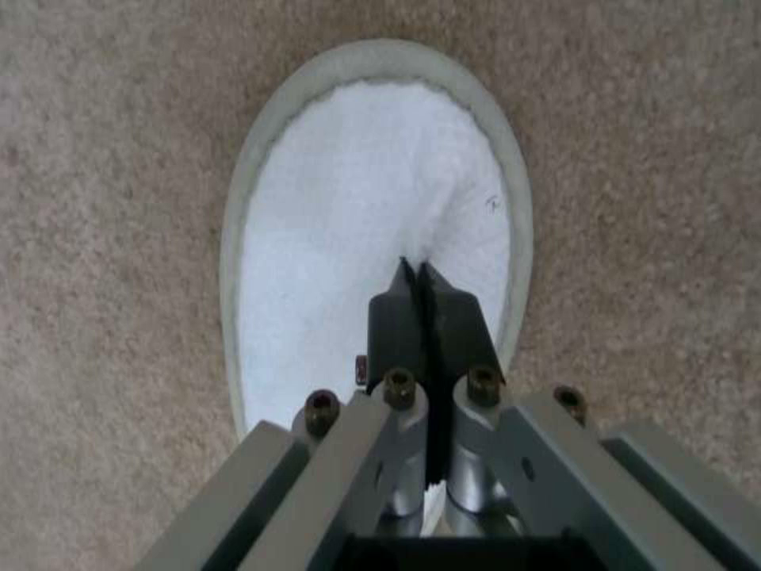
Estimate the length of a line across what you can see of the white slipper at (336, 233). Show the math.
Real span ~ 12.2 cm
Opposite edges: (221, 252), (529, 202)
Apparent span = sqrt((529 - 221)**2 + (252 - 202)**2) = 312 px
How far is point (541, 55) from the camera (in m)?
0.11
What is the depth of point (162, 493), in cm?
24.7
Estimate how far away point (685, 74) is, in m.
0.10
